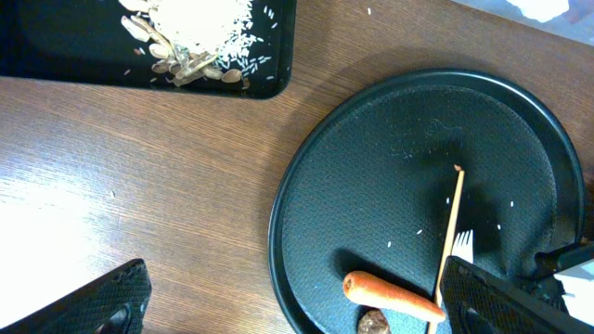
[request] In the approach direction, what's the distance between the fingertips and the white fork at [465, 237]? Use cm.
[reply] The white fork at [465, 237]: 21.0 centimeters.
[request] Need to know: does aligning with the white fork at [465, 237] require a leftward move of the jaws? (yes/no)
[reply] no
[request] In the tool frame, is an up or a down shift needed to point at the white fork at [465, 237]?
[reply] Go down.
